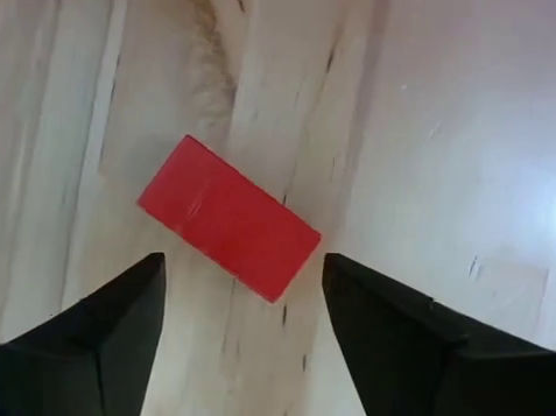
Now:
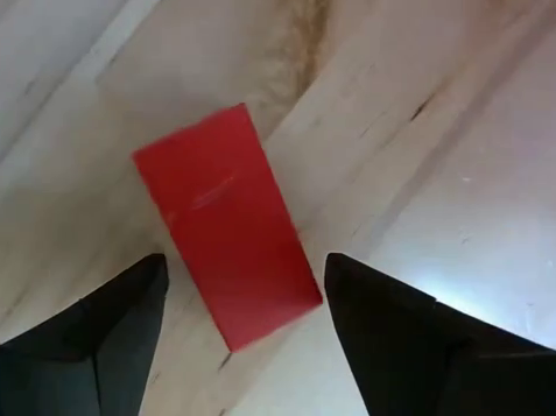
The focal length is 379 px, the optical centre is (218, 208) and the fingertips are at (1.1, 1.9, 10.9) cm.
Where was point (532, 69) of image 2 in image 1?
out of view
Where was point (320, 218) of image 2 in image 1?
[297, 180]
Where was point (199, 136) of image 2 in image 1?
[173, 167]
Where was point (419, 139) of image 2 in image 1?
[344, 79]
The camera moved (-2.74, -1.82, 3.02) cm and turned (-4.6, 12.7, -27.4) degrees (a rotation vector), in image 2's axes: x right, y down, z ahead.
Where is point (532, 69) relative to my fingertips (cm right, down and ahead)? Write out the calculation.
In image 1: out of view, so can't triangulate
Estimated depth: about 12.4 cm
Right of the camera = (x - centre x) * depth / focal length = (532 - 218) * 12.4 / 379 = 10.3 cm
Down from the camera = (y - centre y) * depth / focal length = (69 - 208) * 12.4 / 379 = -4.5 cm
Offset = (right, down, depth) - fingertips = (10.3, -4.5, 12.4) - (1.1, 1.9, 10.9) = (9.2, -6.4, 1.5) cm
Between the fingers? no
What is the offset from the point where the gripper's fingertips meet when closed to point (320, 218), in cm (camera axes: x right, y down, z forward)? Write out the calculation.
In image 1: (297, 180)
Lens distortion: small
Corrected for the turn = (297, 180) rotated by (4.6, -12.7, 27.4) degrees = (226, 171)
Parallax in x = 226 - 320 = -94 px
Pixels from centre = 226 - 218 = 8 px
Depth = (focal length * move right - pixels from centre * move ahead) / parallax = (379 * (-2.74) - 8 * 3.02) / (-94) = (-1038.46 - 24.16) / (-94) = -1062.62 / (-94) = 11.3 cm
Right of the camera = (x - centre x) * depth / focal length = (320 - 218) * 11.3 / 379 = 3.0 cm
Down from the camera = (y - centre y) * depth / focal length = (218 - 208) * 11.3 / 379 = 0.3 cm
Offset = (right, down, depth) - fingertips = (3.0, 0.3, 11.3) - (1.1, 1.9, 10.9) = (1.9, -1.6, 0.4) cm
Between the fingers? maybe
